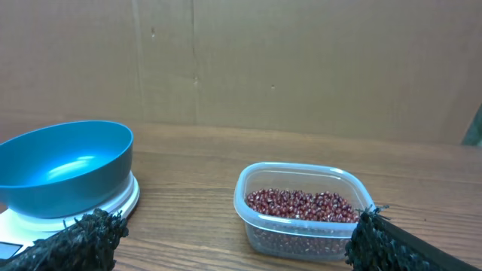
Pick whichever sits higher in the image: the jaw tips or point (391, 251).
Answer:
The jaw tips are higher in the image.
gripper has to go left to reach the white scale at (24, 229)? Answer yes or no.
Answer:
Yes
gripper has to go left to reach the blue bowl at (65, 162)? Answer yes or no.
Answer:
Yes
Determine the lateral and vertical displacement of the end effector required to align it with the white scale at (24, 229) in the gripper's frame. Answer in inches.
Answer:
You'd move 9.9 inches left and 5.8 inches down.
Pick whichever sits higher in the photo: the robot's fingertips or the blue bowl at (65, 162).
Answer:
In the photo, the blue bowl at (65, 162) appears higher than the robot's fingertips.
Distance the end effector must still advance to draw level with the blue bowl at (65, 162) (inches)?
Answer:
Approximately 9.9 inches.
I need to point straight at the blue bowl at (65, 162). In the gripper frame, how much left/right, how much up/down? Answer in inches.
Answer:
It's 10.6 inches left and 4.9 inches down.
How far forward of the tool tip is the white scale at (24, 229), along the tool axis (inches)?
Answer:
The white scale at (24, 229): 5.5 inches.
